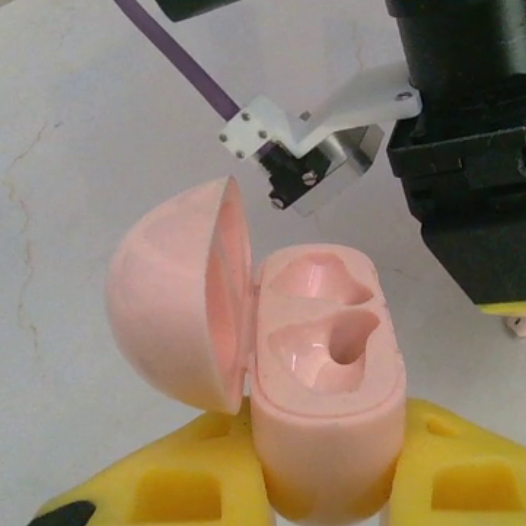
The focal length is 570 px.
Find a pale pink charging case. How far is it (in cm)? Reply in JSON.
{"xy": [197, 325], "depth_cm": 6.4}
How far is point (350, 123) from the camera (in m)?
0.204
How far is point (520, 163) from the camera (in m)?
0.170
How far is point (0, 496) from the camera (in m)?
0.230
